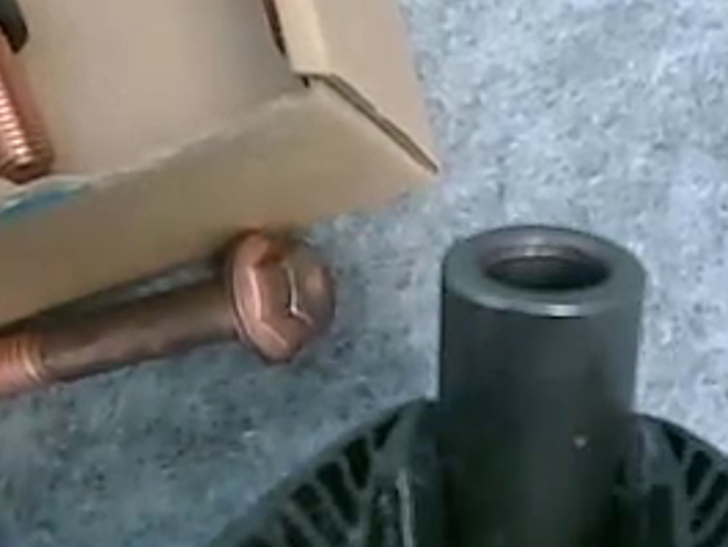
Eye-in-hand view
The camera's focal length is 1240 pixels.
| camera depth of the black sleeve at pixel <545, 405> | 113mm |
| camera depth of the point at <23, 413> | 222mm |
| camera depth of the point at <633, 518> | 116mm |
| camera depth of the loose bolt at pixel <105, 331> | 208mm |
